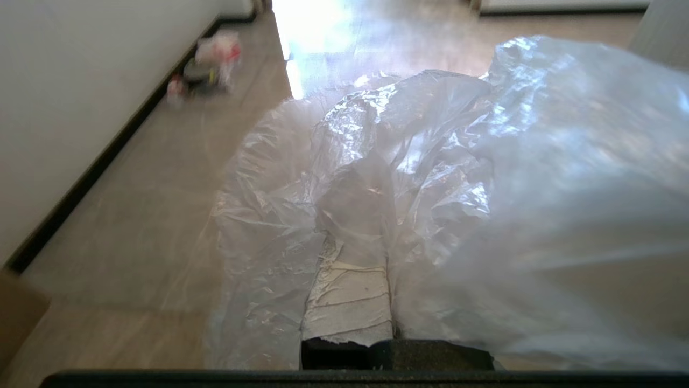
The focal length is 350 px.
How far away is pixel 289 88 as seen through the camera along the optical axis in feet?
4.69

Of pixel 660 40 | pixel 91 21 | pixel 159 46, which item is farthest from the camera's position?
pixel 159 46

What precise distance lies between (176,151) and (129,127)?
0.797ft

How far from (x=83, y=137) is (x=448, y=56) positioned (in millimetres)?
1401

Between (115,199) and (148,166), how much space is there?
0.15 metres

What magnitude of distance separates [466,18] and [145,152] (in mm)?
1602

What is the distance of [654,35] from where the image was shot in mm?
212

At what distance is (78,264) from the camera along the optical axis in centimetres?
92.4

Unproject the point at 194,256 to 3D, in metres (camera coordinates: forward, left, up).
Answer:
(0.917, 0.401, -0.161)

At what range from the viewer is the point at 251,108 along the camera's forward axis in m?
1.36

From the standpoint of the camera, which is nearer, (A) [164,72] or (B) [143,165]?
(B) [143,165]

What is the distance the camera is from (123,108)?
1.25 m

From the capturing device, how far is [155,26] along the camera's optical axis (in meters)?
1.40

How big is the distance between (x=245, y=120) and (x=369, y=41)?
750mm

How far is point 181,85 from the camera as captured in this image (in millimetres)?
1414

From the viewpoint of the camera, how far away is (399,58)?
1521mm

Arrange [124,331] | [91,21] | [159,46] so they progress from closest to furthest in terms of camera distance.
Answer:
1. [124,331]
2. [91,21]
3. [159,46]

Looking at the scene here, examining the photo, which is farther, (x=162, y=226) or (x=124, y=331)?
(x=162, y=226)

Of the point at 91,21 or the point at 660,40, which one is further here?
the point at 91,21

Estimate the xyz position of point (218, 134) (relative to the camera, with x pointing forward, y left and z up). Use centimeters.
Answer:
(126.0, 46.0, 22.0)

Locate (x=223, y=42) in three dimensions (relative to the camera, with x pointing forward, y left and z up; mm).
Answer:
(1528, 540, 672)

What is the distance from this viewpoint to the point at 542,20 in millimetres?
1658

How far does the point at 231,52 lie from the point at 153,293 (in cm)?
110.9
